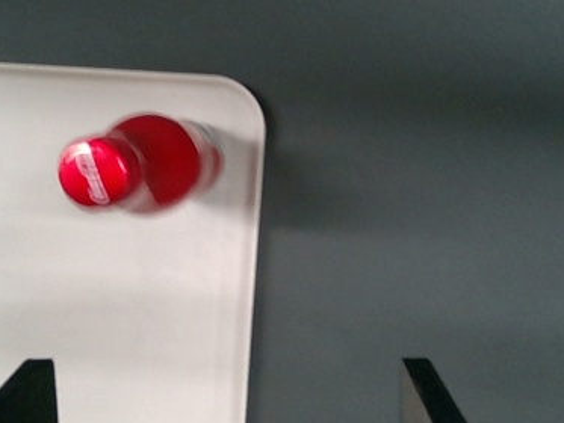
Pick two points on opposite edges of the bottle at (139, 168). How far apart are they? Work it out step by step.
Physical size ≈ 4.9 cm
Edges: (119, 121), (158, 209)
Size in pixels = √((158 - 119)² + (209 - 121)²) = 96 px
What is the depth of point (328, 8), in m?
0.393
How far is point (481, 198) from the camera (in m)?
0.395
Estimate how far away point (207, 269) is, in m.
0.402
